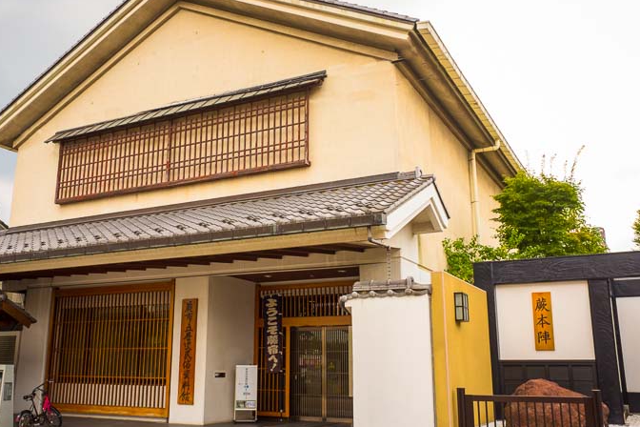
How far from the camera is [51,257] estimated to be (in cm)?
965

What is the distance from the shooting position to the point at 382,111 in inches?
400

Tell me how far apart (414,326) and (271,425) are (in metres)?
5.37

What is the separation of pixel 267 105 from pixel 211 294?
396cm

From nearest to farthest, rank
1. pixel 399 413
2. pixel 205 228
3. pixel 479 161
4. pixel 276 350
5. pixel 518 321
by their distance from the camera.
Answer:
pixel 399 413
pixel 205 228
pixel 518 321
pixel 276 350
pixel 479 161

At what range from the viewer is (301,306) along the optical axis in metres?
12.2

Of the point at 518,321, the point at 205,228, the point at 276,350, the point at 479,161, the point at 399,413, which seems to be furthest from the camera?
the point at 479,161

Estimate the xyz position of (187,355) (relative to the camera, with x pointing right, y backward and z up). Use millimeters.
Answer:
(-2669, -11342, -2859)

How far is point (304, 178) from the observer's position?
34.7 feet

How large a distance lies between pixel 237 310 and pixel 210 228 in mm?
4136

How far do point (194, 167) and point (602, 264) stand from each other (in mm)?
7787

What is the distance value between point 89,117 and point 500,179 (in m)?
12.2

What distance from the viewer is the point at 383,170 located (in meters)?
9.91

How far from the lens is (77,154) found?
13495 millimetres

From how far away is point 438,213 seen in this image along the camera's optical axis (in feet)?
30.8

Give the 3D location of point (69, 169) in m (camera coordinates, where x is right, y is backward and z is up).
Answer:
(-6.07, -13.50, 1.07)

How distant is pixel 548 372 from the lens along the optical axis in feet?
32.5

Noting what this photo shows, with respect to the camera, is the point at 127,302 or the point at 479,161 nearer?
the point at 127,302

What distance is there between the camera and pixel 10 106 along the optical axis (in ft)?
45.4

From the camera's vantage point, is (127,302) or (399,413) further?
(127,302)

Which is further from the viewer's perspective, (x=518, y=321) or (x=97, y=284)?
(x=97, y=284)

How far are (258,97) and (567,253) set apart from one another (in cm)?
854

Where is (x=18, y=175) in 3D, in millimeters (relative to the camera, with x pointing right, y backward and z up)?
(-7738, -14274, 966)
